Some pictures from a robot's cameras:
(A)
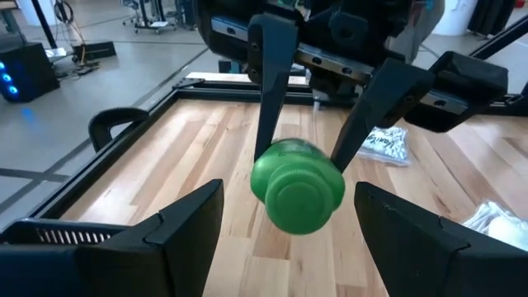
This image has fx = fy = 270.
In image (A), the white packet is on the right.
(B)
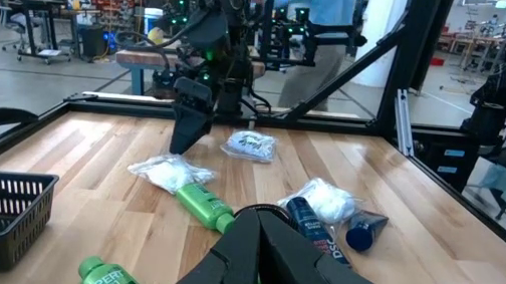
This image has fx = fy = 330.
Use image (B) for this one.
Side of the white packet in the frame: left.
